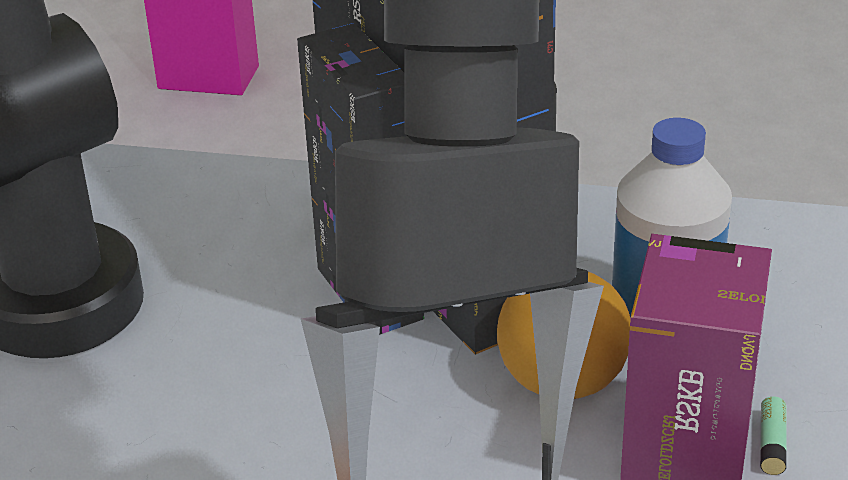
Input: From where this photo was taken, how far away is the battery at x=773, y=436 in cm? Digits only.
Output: 85.3
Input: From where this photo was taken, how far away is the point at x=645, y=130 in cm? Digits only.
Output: 277.2
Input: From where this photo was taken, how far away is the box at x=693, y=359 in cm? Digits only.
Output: 77.7
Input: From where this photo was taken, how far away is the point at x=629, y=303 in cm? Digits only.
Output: 92.3
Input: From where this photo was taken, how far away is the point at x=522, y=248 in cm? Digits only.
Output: 63.1
